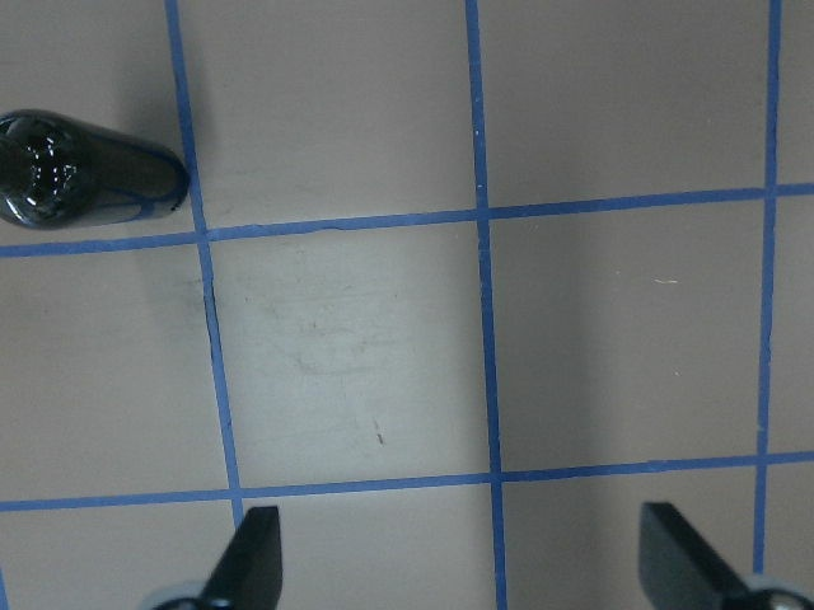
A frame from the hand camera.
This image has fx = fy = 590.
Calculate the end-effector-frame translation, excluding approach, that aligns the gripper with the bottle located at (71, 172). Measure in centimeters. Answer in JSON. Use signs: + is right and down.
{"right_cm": -21.1, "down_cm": -11.7}
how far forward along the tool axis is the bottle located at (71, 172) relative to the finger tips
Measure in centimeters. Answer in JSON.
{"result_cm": 19.6}
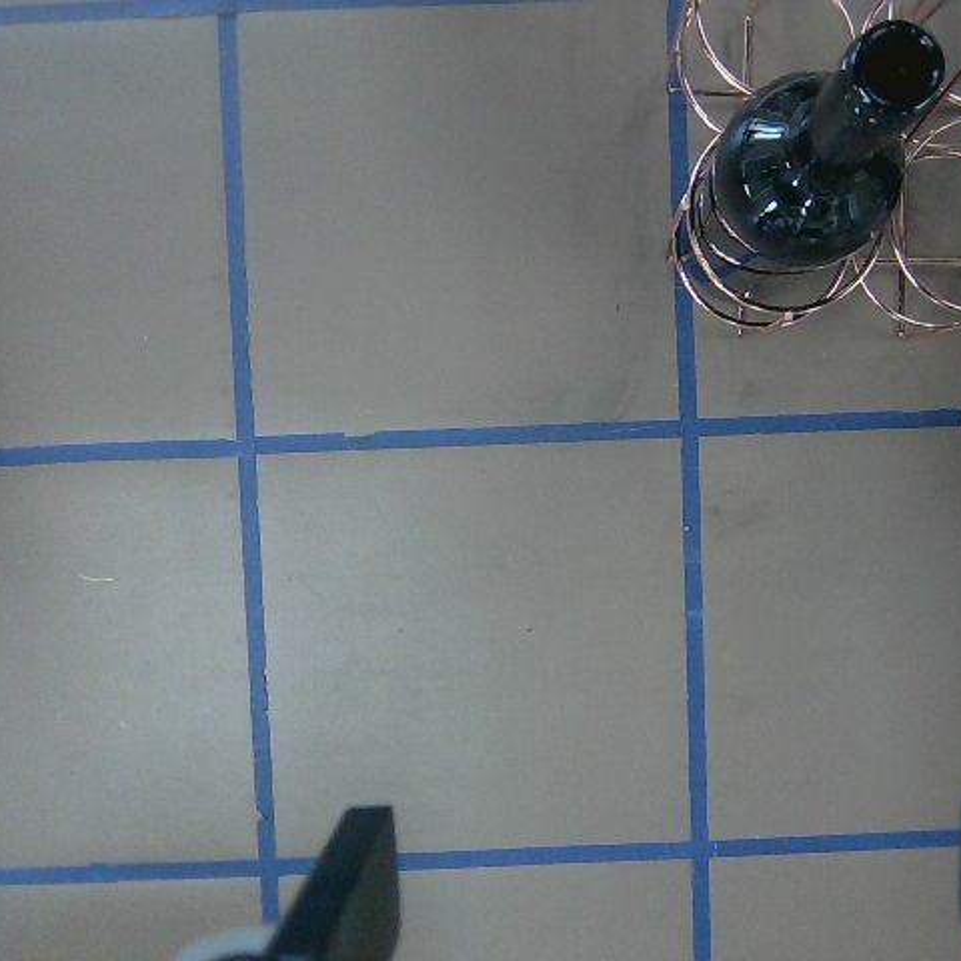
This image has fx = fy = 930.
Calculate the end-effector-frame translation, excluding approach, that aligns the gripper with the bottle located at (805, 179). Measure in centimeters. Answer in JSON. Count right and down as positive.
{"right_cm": 5.8, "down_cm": -14.8}
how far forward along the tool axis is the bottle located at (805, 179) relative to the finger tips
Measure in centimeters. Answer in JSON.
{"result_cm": 17.8}
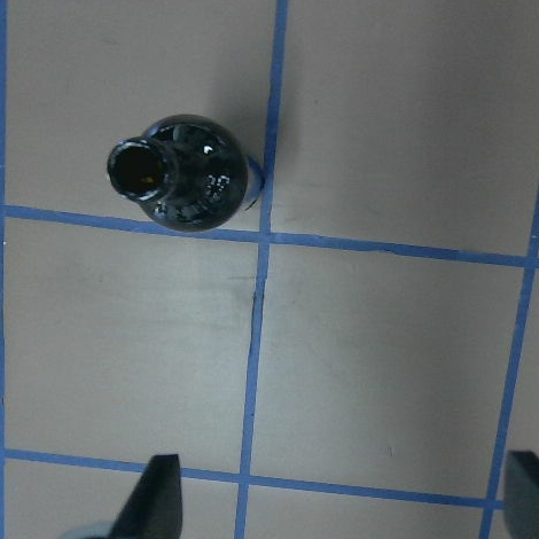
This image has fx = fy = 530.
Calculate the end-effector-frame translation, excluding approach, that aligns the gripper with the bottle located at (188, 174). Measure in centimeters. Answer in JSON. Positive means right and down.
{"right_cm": -7.2, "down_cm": -9.8}
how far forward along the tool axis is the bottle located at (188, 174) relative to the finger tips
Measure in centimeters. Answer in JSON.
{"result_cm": 14.0}
